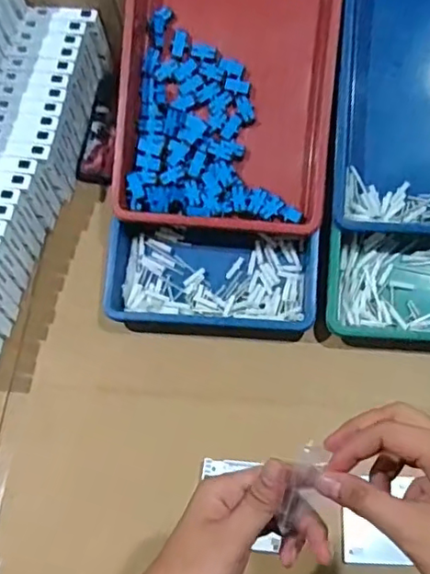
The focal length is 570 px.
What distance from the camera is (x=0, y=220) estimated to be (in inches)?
26.04

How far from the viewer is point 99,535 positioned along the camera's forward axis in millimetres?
601

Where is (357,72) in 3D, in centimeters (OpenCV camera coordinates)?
(16.2, -23.8, 67.1)

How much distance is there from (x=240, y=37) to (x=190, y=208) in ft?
0.68

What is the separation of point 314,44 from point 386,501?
54.1 centimetres

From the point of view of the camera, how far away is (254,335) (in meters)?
0.65

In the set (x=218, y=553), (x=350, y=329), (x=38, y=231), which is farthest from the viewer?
(x=38, y=231)

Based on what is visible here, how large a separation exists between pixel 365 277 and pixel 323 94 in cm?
20.7

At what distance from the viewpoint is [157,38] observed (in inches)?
27.53

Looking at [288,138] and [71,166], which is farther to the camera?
[71,166]

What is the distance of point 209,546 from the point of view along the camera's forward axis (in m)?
0.36

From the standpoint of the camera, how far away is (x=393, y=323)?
0.64 metres

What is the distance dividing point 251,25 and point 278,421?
17.82 inches

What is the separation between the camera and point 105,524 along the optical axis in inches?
23.81

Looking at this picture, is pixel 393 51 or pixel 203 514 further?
pixel 393 51

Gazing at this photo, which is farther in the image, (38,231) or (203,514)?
(38,231)

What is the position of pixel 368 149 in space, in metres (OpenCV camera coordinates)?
(0.177, -0.155, 0.671)

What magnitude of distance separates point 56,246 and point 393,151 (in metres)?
0.42

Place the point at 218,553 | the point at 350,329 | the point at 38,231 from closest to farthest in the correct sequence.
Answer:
the point at 218,553, the point at 350,329, the point at 38,231

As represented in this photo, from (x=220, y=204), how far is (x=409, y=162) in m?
0.22

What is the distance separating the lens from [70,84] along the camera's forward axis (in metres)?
0.75

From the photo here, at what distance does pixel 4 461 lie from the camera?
0.62m

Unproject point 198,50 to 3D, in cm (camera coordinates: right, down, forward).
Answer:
(-1.7, -26.8, 70.0)
